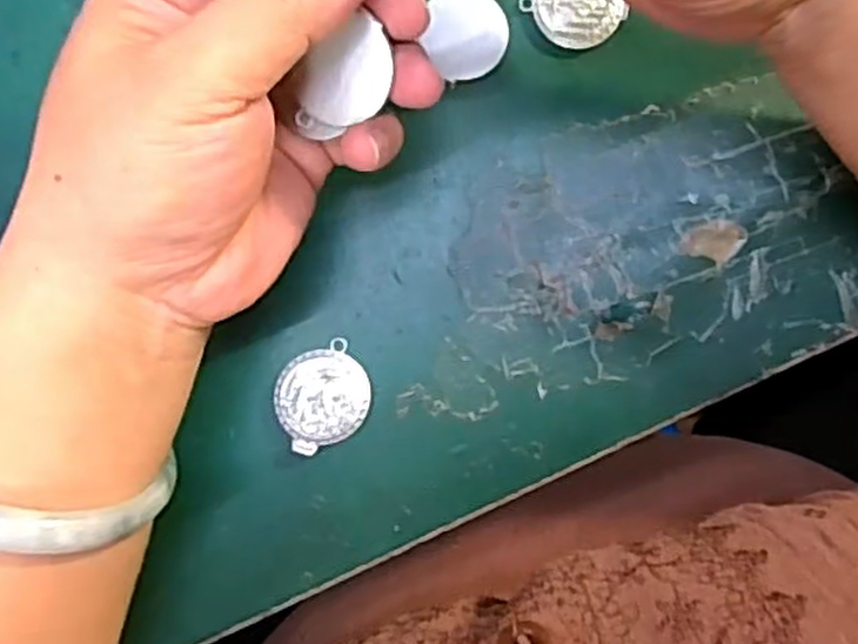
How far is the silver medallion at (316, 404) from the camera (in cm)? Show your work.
Opposite edges: (276, 420), (369, 374)
Physical size: about 3.3 cm
Apparent size = sqrt((369 - 276)^2 + (420 - 374)^2) = 104 px
Focal length: about 840 px
Depth = focal length * physical size / apparent size = 840 * 3.3 / 104 = 26.7 cm
